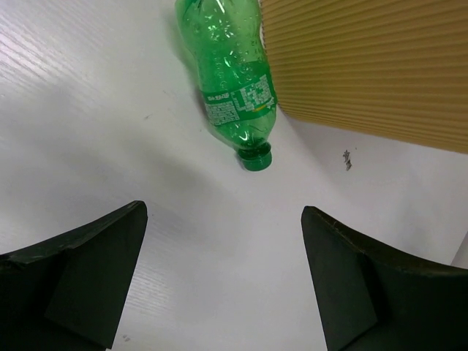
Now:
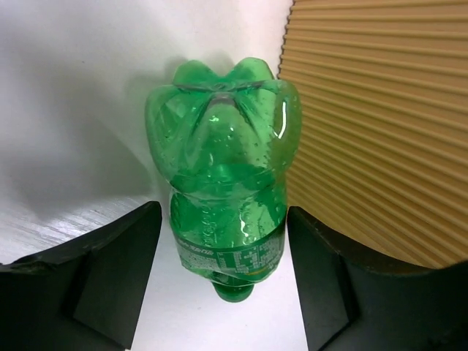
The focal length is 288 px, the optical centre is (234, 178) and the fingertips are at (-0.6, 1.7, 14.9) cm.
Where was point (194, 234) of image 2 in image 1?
[213, 82]
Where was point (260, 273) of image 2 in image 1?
[262, 110]
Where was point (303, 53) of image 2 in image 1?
out of view
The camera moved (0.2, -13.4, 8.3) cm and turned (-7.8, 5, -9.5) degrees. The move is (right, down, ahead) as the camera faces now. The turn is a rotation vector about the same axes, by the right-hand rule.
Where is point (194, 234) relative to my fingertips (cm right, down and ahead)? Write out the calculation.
Match in image 1: (213, 82)
Lens distortion: small
With the camera's turn undone = (213, 82) rotated by (7.8, -5, 9.5) degrees = (206, 31)
Parallax in y = 31 - 234 = -203 px
Pixels from centre = 31 - 178 = -147 px
Depth = (focal length · move down - pixels from centre · move ahead) / parallax = (288 · (-13.4) - (-147) · 8.3) / (-203) = (-3859.2 - (-1220.1)) / (-203) = -2639.1 / (-203) = 13.0 cm
Right of the camera = (x - centre x) · depth / focal length = (194 - 234) · 13.0 / 288 = -1.8 cm
Down from the camera = (y - centre y) · depth / focal length = (234 - 178) · 13.0 / 288 = 2.5 cm
From the fingertips = (right, down, depth) - fingertips = (-1.8, 2.5, 13.0) - (-0.6, 1.7, 14.9) = (-1.2, 0.8, -1.9) cm
Would closing now pinch that exact spot? yes
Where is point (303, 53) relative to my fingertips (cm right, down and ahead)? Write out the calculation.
Match in image 1: out of view, so can't triangulate
Estimated depth ≈ 14.6 cm
Right of the camera = (x - centre x) · depth / focal length = (303 - 234) · 14.6 / 288 = 3.5 cm
Down from the camera = (y - centre y) · depth / focal length = (53 - 178) · 14.6 / 288 = -6.3 cm
From the fingertips = (right, down, depth) - fingertips = (3.5, -6.3, 14.6) - (-0.6, 1.7, 14.9) = (4.1, -8.0, -0.3) cm
Would closing now pinch that exact spot? no
